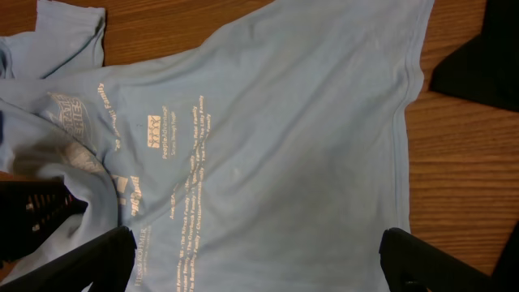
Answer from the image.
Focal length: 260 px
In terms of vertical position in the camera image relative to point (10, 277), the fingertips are further up.
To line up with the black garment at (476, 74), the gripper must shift right.
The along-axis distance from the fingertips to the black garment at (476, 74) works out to 0.203 m.
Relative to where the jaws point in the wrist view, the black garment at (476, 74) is 0.026 m up.
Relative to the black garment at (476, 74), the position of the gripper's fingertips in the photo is lower.
